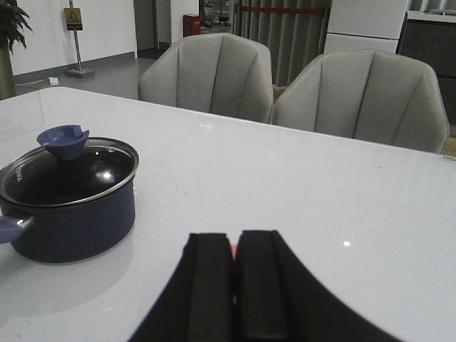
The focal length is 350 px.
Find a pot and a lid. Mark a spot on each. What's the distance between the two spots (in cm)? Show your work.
Pot: pixel (67, 199), depth ~ 40.9 cm
Lid: pixel (38, 179), depth ~ 45.2 cm
Gap across the image ~ 5.9 cm
Depth gap = 45.2 - 40.9 = 4.3 cm
Distance = sqrt(gap across the image**2 + depth gap**2) = sqrt(5.9**2 + 4.3**2) = 7.3 cm
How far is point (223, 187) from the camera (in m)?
0.619
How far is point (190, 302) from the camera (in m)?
0.072
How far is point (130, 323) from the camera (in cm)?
36.3
